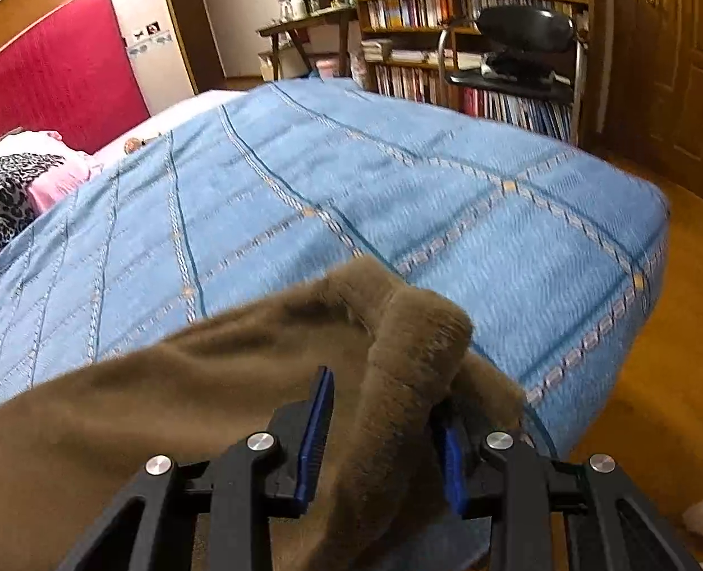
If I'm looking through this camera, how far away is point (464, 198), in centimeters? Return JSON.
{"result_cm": 26.2}
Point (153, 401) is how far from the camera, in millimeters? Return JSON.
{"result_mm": 162}
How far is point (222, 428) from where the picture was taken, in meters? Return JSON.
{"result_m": 0.148}
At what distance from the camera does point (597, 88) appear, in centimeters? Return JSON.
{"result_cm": 125.1}
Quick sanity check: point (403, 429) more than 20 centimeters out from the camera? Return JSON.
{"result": false}
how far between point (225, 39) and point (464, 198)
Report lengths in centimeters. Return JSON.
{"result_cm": 584.6}
